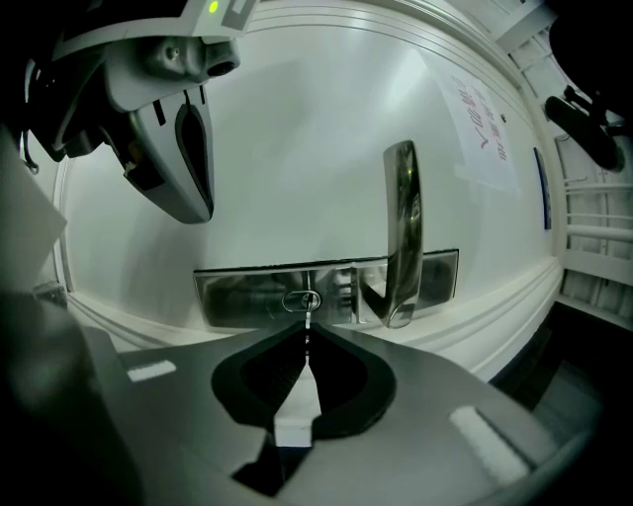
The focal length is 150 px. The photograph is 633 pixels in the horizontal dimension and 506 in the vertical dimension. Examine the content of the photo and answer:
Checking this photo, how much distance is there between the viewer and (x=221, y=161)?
0.449ft

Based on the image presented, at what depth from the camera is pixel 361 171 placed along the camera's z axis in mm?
145

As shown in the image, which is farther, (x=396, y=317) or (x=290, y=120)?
(x=290, y=120)

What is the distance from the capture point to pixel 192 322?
15.4 cm

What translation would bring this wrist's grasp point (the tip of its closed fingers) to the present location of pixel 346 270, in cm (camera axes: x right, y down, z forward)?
(3.8, -3.4, 3.8)

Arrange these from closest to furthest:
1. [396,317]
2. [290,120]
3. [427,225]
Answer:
1. [396,317]
2. [290,120]
3. [427,225]

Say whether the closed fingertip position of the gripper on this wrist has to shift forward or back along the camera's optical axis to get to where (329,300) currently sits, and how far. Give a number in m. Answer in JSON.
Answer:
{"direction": "forward", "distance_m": 0.040}

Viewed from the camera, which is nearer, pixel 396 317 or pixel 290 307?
pixel 396 317

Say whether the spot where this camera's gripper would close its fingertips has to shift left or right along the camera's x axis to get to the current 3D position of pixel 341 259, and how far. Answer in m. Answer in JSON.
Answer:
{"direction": "right", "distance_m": 0.035}

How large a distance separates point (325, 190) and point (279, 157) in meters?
0.061

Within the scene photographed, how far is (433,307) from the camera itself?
156mm

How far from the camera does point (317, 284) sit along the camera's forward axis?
14.5 centimetres

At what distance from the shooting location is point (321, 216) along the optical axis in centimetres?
15.0

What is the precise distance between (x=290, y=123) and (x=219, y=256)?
6.64 inches

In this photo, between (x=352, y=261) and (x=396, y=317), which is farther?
(x=352, y=261)

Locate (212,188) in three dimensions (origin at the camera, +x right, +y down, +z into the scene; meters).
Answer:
(-0.094, -0.057, 0.115)

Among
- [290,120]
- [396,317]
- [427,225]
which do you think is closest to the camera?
[396,317]

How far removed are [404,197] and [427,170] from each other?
0.393ft

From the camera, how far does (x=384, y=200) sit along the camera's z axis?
0.150 metres

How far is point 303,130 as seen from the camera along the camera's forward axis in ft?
0.449

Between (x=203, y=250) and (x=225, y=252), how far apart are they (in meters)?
0.029

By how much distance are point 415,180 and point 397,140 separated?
4.48 inches

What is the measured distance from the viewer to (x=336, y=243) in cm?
15.4

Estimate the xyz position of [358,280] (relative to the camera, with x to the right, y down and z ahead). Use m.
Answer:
(0.043, 0.029, 0.143)

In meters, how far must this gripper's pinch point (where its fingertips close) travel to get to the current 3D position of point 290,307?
0.045

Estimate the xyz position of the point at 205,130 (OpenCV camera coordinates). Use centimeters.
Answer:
(-9.4, -10.3, 9.0)

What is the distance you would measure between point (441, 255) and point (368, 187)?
4.82 inches
